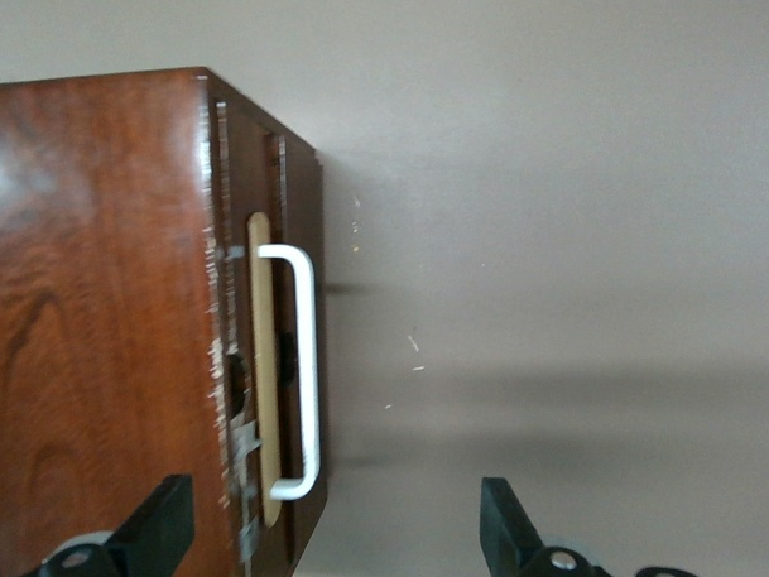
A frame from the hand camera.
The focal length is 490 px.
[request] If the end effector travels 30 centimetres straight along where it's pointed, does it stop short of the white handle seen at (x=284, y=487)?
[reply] no
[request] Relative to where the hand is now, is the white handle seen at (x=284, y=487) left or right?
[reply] Should be left.
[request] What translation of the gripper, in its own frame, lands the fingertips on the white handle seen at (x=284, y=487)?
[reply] Move 4.5 centimetres to the left, 7.1 centimetres down and 14.8 centimetres forward.
